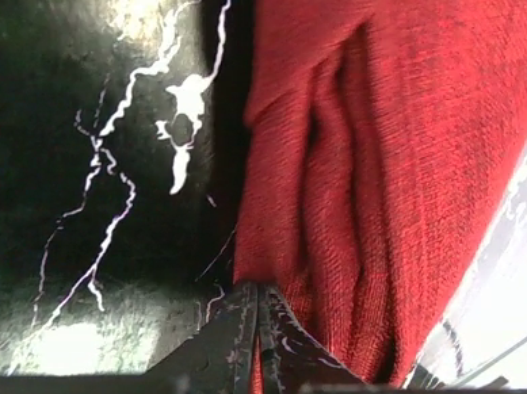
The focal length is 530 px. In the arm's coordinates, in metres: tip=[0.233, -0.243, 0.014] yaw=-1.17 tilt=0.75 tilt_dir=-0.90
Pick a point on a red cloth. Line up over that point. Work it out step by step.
Red cloth: at (413, 15)
Where the gripper would land: (244, 283)
Gap right in the picture ≈ 0.029 m
Gap up in the picture ≈ 0.074 m
Picture right, in the arm's axes = (cos(yaw), sin(yaw)) = (cos(-1.17), sin(-1.17)) = (0.390, -0.921)
Picture up, in the arm's axes = (-sin(yaw), cos(yaw)) = (0.921, 0.390)
Move = gap right × picture right + gap up × picture up = 0.029 × (0.390, -0.921) + 0.074 × (0.921, 0.390) = (0.079, 0.002) m
New position = tip + move = (0.233, -0.243) + (0.079, 0.002) = (0.312, -0.241) m
Length of the move = √(0.079² + 0.002²) = 0.079 m
Lined up to begin with (within 0.02 m)? 0.079 ≥ 0.02, so no
